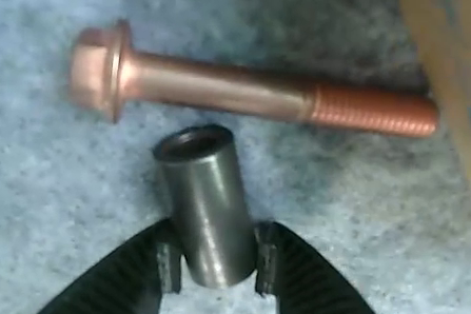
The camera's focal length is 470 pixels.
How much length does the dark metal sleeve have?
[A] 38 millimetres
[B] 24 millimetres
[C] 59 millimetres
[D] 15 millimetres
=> A
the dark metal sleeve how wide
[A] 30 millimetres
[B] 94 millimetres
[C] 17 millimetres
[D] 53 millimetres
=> C
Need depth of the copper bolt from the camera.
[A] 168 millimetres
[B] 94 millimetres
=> B
